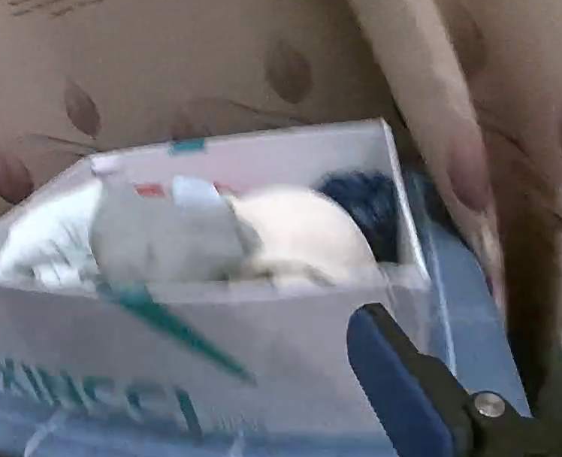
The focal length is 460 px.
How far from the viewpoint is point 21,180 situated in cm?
61.8

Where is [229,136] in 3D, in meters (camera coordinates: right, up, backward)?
(-0.063, 0.115, -0.570)

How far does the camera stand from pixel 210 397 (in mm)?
244

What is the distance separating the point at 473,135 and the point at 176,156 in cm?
26.8

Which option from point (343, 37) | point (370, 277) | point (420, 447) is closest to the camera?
point (420, 447)

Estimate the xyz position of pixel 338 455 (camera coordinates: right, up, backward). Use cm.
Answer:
(3.8, -12.5, -23.5)

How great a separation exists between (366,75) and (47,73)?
1.360 ft

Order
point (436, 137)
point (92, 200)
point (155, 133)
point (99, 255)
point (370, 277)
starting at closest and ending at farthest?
1. point (370, 277)
2. point (99, 255)
3. point (92, 200)
4. point (436, 137)
5. point (155, 133)

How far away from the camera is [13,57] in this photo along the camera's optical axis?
1.718ft

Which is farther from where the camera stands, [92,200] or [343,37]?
[343,37]

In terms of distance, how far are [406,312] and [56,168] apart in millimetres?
580

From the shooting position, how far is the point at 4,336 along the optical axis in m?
0.258

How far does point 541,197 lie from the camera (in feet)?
1.479

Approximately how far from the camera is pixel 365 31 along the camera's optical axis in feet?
1.158

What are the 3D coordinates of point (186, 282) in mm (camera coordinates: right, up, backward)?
(-49, -29, -240)

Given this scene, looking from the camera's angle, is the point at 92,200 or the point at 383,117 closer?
the point at 92,200

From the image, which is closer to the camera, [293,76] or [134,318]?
[134,318]

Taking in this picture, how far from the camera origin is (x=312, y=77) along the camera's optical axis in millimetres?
504

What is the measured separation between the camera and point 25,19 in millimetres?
494

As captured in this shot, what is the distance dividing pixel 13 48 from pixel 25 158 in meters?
0.169

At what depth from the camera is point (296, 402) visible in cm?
23.6

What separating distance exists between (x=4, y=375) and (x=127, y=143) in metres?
0.395

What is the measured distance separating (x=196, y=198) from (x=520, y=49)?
33.9 centimetres
